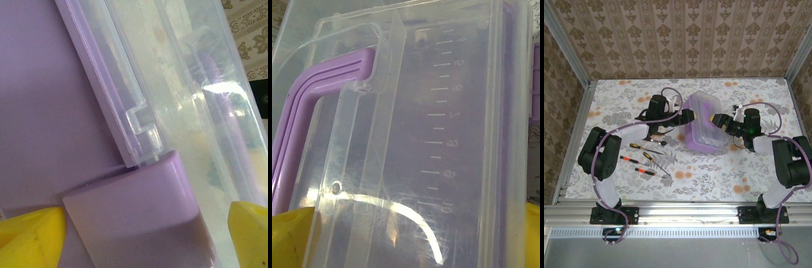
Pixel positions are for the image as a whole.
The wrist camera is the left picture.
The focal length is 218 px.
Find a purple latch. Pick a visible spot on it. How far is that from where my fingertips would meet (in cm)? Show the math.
Where the fingertips would meet: at (147, 214), depth ≈ 9.4 cm
Purple latch: at (130, 212), depth ≈ 8.5 cm
Forward = object depth − fingertip depth = 8.5 − 9.4 = -0.9 cm
Right of the fingertips ≈ -0.7 cm
Down from the fingertips ≈ -0.4 cm
Distance = √(forward² + right² + down²) = √((-0.9)² + (-0.7)² + (-0.4)²) = 1.2 cm
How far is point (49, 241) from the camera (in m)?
0.080
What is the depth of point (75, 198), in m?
0.085
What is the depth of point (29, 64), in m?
0.079
